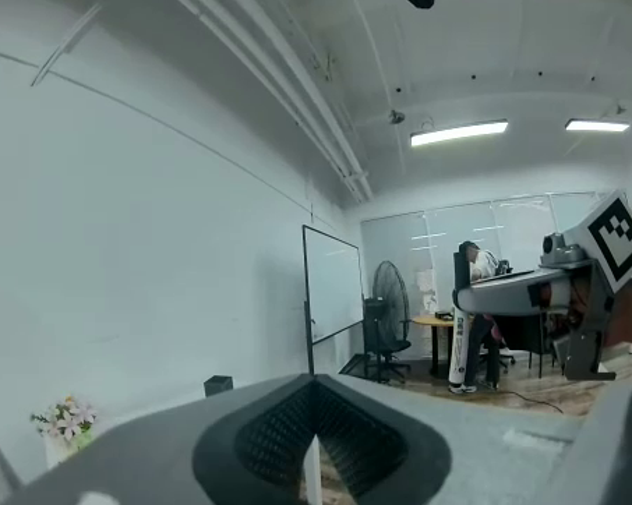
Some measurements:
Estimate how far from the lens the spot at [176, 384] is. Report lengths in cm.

About 76.9 centimeters.

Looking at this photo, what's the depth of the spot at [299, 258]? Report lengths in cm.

About 201.3 centimeters.

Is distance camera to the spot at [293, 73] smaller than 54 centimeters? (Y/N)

N.

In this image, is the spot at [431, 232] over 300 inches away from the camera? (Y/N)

N.

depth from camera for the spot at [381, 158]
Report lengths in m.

About 3.433 meters.

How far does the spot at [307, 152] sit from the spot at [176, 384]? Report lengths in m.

About 2.703 meters.

